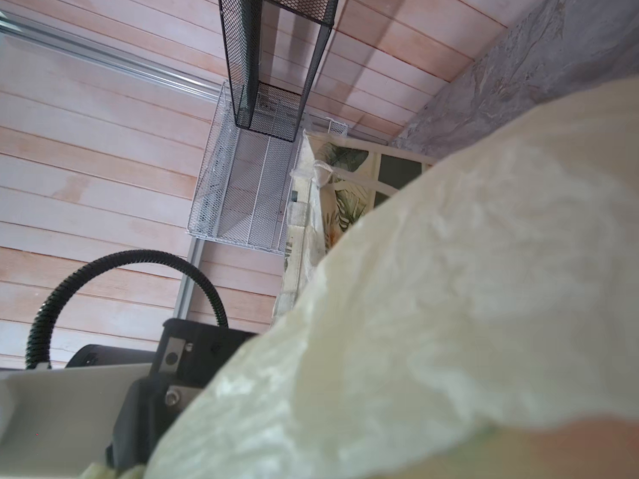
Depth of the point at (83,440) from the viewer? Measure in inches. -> 5in
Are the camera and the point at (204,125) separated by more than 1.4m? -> no
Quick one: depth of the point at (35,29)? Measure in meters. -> 0.66m
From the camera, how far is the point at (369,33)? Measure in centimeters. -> 50cm
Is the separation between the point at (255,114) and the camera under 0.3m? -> no
